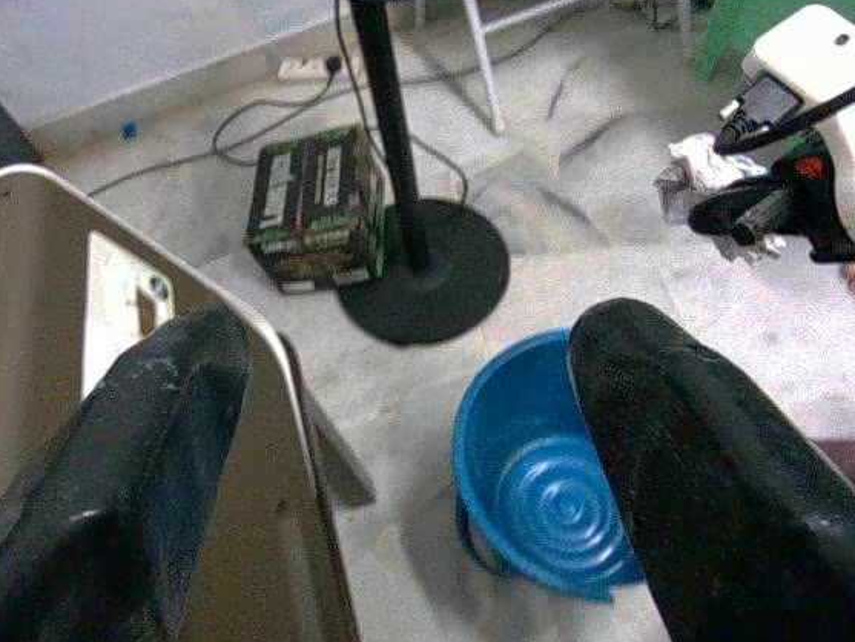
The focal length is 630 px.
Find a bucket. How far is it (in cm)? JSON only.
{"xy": [548, 470], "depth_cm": 83.6}
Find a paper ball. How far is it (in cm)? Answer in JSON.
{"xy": [696, 177], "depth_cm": 32.8}
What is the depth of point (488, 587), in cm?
79.2
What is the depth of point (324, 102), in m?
1.261
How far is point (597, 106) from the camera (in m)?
1.128
